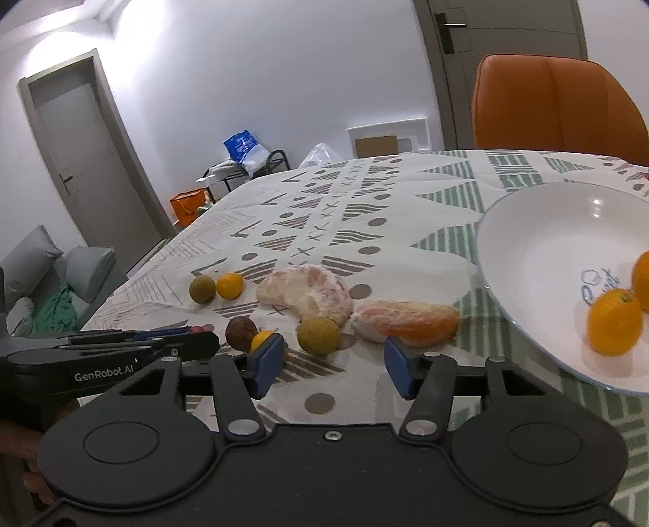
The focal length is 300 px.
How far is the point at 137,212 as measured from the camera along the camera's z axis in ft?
7.591

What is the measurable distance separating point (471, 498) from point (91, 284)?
1633 mm

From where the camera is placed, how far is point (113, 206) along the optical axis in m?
2.090

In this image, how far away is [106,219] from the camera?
6.686 feet

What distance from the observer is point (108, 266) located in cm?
122.7

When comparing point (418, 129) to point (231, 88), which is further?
point (231, 88)

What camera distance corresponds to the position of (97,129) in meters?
1.815

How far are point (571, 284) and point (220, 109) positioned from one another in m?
2.171

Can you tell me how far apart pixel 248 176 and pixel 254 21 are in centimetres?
104.1

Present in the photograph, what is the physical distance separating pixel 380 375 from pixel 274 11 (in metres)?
1.896

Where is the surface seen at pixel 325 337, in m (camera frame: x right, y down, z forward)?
(-0.005, 0.043, 0.183)

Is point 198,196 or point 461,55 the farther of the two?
point 198,196

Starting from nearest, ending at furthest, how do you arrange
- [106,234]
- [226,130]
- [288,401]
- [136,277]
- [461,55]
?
[288,401] → [136,277] → [461,55] → [226,130] → [106,234]

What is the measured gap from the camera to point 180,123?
6.388 feet

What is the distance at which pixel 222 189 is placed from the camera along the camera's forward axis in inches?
81.57

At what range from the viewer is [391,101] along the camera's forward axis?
1.428 m

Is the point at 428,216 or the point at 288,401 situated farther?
the point at 428,216

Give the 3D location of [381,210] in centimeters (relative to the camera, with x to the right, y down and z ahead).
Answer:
(5.0, -6.0, 30.7)

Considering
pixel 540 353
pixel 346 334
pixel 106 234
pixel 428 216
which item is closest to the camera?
pixel 540 353

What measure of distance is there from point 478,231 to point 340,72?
1607 millimetres

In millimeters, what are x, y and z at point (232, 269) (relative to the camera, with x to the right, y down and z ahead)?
(-102, 2, 295)

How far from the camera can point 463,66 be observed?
1.157 meters

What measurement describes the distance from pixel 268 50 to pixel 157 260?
1.639 meters
